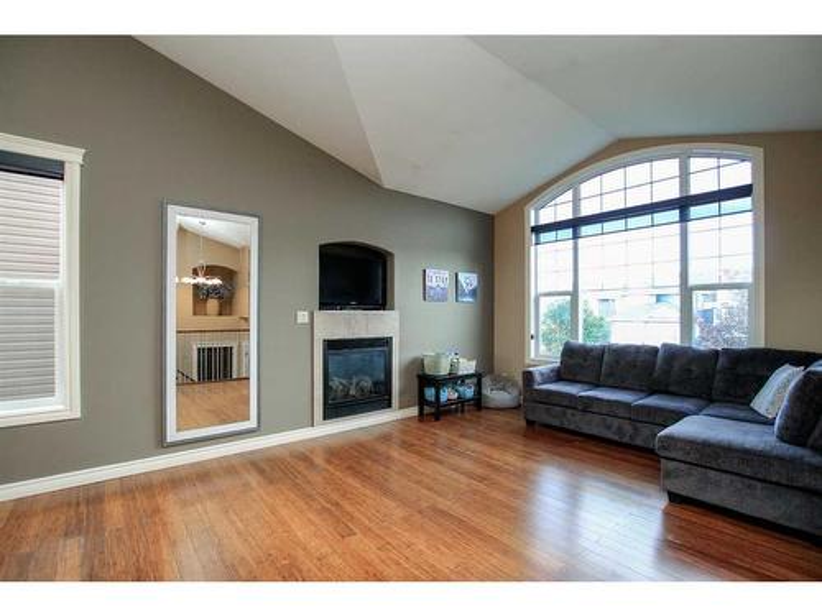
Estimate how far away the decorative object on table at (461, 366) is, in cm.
474.8
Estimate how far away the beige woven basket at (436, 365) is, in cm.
454.7
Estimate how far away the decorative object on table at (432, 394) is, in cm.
459.2
